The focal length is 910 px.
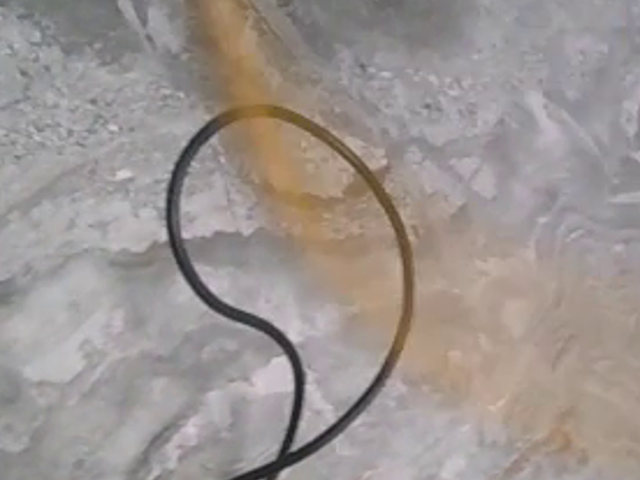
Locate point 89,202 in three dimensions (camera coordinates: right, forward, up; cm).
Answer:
(-4.0, 15.8, 0.6)

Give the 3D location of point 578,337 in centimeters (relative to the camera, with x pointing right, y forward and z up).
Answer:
(6.8, 23.9, -2.6)

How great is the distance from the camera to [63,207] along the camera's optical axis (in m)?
0.154

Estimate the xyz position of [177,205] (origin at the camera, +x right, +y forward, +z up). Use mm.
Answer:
(-26, 170, 6)

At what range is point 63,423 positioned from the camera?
14.0 cm

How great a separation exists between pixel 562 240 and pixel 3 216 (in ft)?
0.519

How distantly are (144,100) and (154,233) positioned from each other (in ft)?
0.090

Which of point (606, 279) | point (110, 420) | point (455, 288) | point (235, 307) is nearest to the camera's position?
point (110, 420)

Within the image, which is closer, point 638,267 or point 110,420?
point 110,420

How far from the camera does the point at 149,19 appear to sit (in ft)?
0.598

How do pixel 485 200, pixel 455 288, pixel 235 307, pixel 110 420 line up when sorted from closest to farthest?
1. pixel 110 420
2. pixel 235 307
3. pixel 455 288
4. pixel 485 200

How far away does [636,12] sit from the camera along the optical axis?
1.132ft

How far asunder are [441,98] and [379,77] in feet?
0.075

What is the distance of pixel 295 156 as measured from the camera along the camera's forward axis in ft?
0.639

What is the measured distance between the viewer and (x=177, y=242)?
167mm

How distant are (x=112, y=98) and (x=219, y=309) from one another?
4.4 centimetres

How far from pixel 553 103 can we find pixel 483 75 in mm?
33

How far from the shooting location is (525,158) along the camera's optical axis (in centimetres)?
25.4

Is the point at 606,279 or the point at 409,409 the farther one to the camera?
the point at 606,279

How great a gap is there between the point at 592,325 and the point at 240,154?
0.116 metres

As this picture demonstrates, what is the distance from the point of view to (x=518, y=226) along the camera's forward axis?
24.0 centimetres

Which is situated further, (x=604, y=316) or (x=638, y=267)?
(x=638, y=267)

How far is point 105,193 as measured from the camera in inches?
6.32
